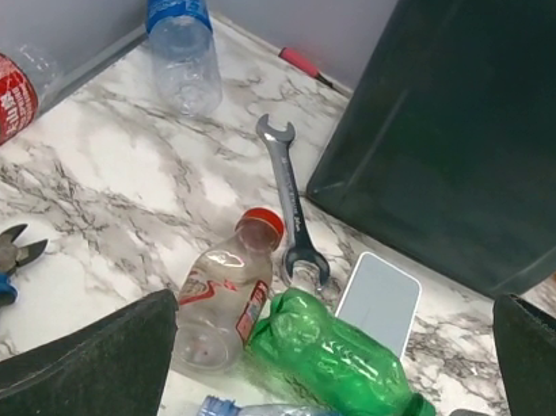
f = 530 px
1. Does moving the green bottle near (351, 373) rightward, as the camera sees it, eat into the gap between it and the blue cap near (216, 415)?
no
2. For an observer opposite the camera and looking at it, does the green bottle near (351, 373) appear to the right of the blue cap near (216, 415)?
no
